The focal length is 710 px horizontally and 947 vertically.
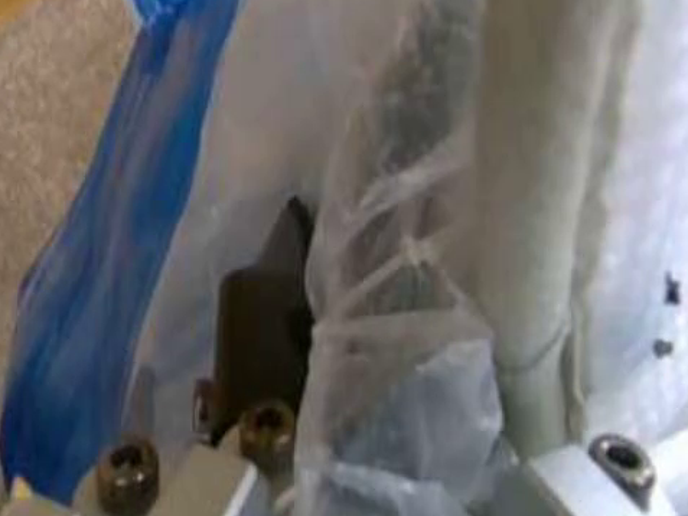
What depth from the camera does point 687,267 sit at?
0.11m

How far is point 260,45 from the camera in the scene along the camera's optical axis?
14.2 cm

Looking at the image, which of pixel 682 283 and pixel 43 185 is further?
pixel 43 185

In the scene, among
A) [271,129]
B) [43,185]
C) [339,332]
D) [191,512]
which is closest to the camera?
[191,512]

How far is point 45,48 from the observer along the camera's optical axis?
465 mm

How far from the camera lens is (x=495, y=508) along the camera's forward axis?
100 mm

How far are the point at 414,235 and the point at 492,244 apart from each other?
13 mm

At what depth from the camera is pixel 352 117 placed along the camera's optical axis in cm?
12.0

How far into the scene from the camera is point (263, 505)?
0.09 m

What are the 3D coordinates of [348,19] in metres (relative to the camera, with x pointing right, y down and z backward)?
(0.000, -0.033, -0.129)

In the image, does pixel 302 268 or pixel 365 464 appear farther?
pixel 302 268

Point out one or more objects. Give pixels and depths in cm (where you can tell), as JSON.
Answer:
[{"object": "blue strip", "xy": [146, 216]}, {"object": "bag", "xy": [388, 415], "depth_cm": 10.1}]

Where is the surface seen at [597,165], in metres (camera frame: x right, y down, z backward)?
(0.031, -0.009, -0.092)

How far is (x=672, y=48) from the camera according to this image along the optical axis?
85 mm

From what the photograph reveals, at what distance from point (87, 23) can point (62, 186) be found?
103mm

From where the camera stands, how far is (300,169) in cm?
13.5

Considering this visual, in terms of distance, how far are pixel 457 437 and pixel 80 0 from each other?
0.47 m

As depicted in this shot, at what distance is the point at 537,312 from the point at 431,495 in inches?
0.96
